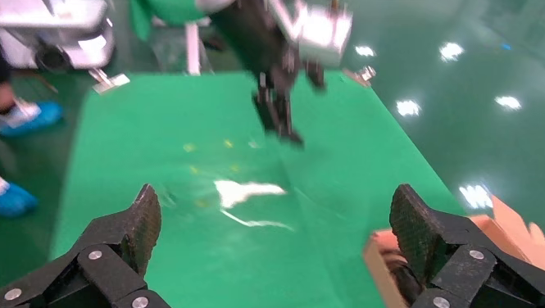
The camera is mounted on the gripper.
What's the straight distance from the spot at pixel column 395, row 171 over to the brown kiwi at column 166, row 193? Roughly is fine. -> No brown kiwi visible
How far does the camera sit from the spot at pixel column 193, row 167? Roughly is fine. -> Approximately 56 centimeters
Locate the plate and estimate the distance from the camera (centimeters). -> No plate in view
